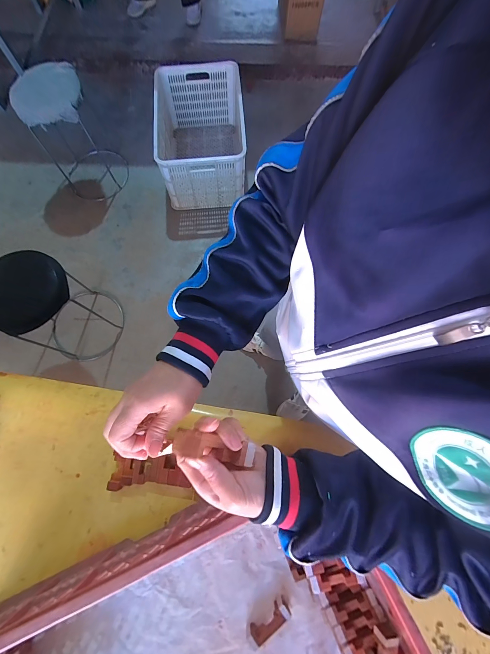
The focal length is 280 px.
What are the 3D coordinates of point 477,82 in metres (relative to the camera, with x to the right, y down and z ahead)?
(0.113, -0.119, 0.144)

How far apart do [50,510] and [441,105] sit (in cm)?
75.9

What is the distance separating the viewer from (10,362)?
1243 mm

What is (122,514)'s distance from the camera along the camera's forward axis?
1.695ft

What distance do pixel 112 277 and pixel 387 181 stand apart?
142.4 centimetres

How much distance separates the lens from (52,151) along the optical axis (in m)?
1.355

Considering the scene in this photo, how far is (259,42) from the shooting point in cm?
188.5

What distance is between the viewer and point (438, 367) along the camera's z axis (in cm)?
19.6

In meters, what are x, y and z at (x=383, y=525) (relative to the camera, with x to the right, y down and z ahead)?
(0.127, 0.185, 0.263)

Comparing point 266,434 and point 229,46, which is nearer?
point 266,434

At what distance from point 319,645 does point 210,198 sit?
5.275ft

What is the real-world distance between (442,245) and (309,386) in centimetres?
15.7

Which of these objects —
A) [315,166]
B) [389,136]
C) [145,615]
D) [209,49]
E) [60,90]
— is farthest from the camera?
[209,49]

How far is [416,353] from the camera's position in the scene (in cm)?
20.8

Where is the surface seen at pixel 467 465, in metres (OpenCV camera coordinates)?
(0.139, 0.088, 0.182)

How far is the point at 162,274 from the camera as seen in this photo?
1.403m

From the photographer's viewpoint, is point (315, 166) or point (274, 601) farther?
point (274, 601)

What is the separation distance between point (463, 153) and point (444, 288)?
0.245 ft

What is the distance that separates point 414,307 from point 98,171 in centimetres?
185.7

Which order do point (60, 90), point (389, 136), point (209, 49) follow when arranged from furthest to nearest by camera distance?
point (209, 49) > point (60, 90) > point (389, 136)

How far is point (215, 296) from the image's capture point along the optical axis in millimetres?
295

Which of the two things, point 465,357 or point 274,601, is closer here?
point 465,357

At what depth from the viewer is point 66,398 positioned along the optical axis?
1.883ft
